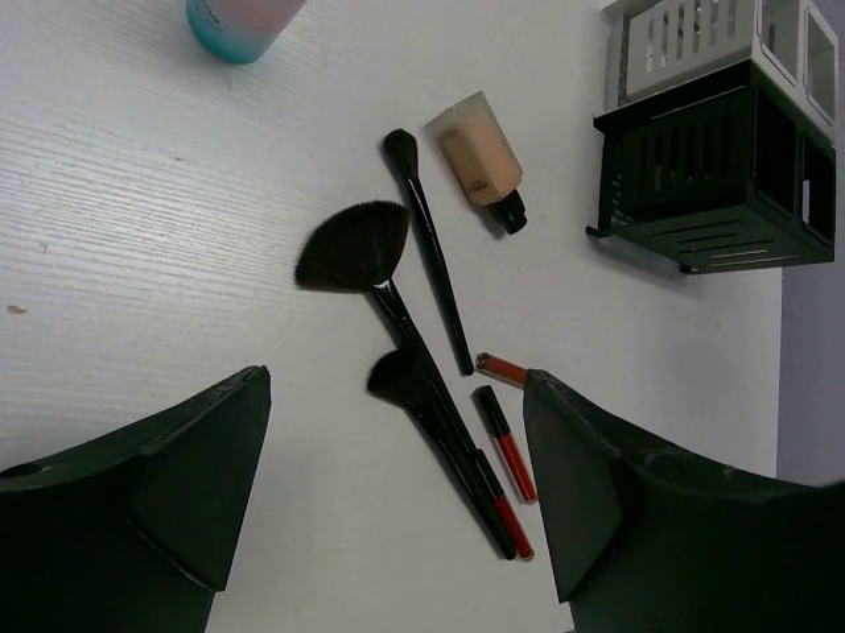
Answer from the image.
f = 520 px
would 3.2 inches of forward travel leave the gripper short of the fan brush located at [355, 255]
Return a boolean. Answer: true
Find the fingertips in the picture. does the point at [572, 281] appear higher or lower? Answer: higher
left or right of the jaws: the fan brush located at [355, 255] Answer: left
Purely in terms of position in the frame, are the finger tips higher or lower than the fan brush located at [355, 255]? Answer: lower
